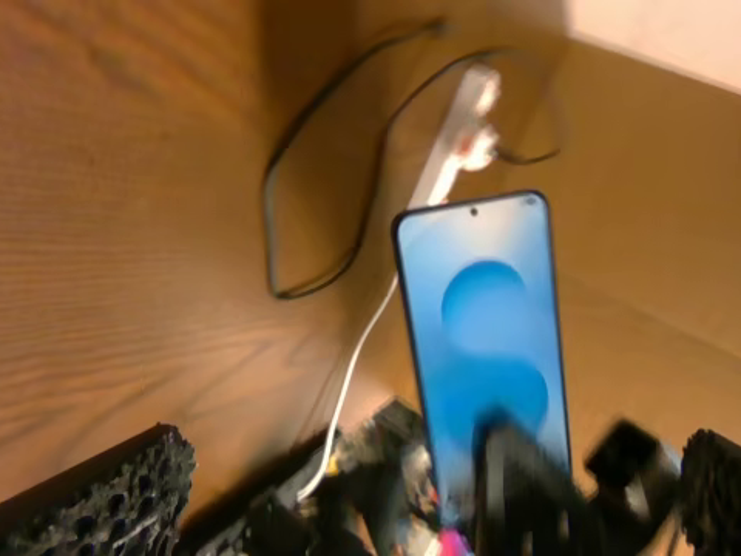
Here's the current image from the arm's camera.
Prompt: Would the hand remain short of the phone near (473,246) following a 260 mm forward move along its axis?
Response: No.

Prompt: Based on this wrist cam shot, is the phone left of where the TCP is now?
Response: No.

